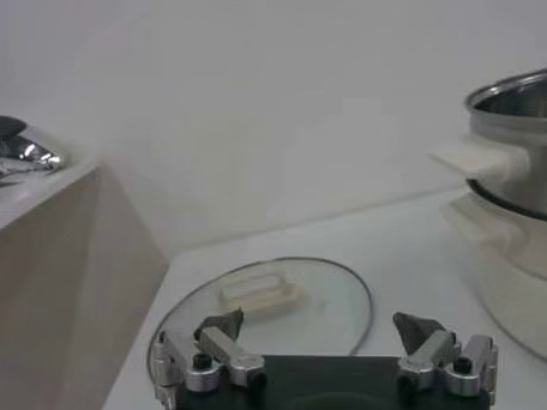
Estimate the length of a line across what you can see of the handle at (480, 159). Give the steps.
Physical span ≈ 6.9 cm
Endpoints: (443, 149), (527, 172)
Apparent span = √((527 − 443)² + (172 − 149)²) = 87 px
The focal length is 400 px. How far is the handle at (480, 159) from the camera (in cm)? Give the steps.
Distance = focal length × physical span ÷ apparent span = 400 × 6.9 ÷ 87 = 31.7 cm
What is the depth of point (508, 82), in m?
0.418
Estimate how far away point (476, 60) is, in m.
0.642
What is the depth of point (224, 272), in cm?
62.1
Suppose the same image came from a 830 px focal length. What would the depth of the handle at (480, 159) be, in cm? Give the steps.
Distance = focal length × physical span ÷ apparent span = 830 × 6.9 ÷ 87 = 65.8 cm
